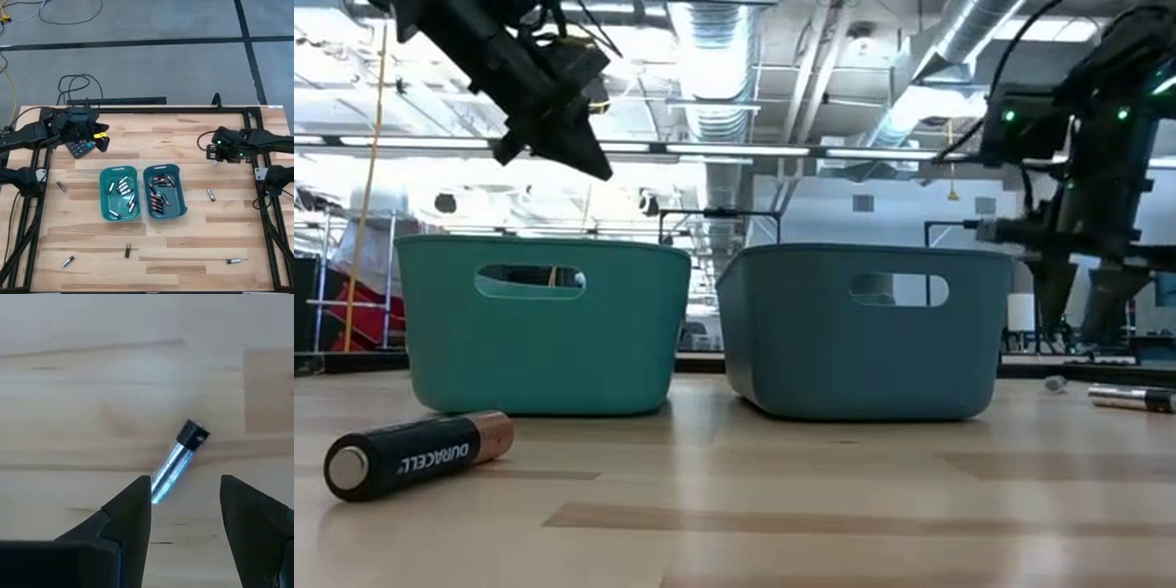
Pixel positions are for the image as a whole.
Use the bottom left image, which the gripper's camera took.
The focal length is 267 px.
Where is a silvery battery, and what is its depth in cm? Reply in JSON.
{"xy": [175, 462], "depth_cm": 14.8}
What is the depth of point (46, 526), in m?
0.175
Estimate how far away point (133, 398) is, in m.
0.151
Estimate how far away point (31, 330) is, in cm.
15.7
